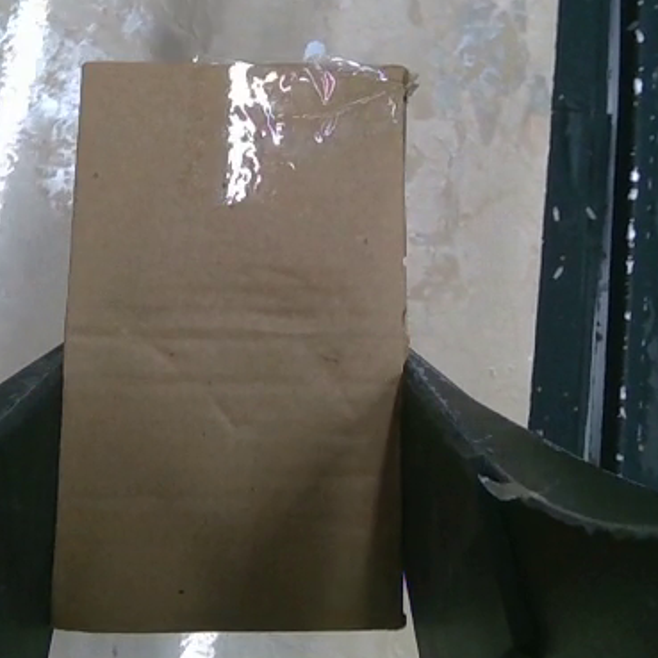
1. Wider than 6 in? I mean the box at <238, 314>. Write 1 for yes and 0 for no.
0
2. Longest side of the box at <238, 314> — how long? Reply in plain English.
4.0 in end to end.
